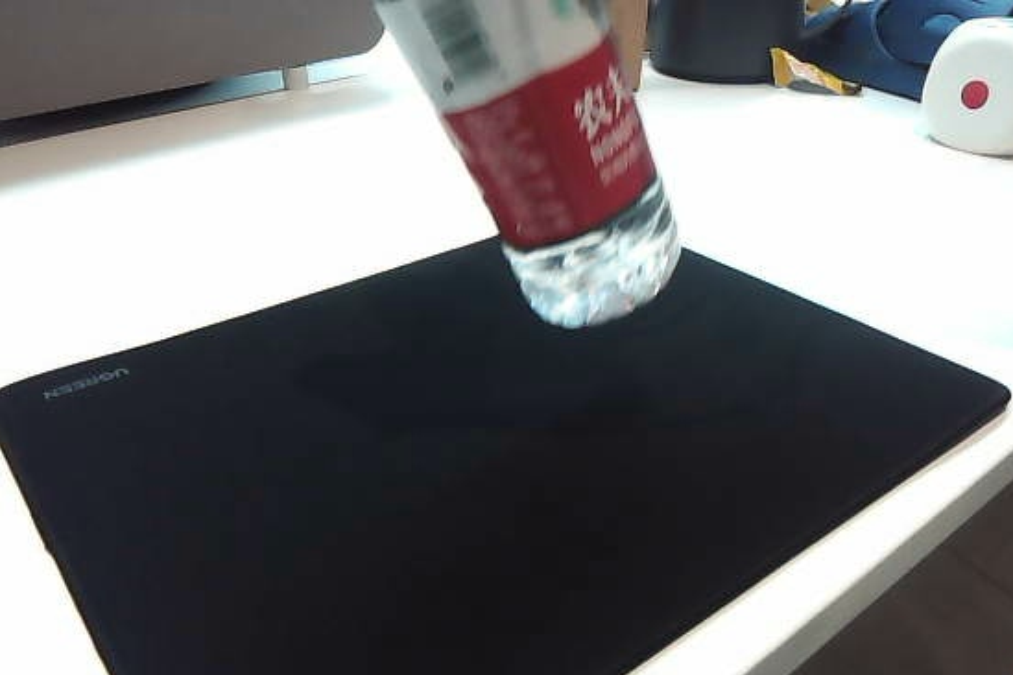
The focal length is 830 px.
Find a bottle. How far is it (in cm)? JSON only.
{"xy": [523, 78], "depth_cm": 25.0}
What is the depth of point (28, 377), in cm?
38.0
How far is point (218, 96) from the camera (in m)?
0.761
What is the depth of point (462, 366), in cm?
38.6
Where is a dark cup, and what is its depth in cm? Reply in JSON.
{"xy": [715, 41], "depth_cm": 77.9}
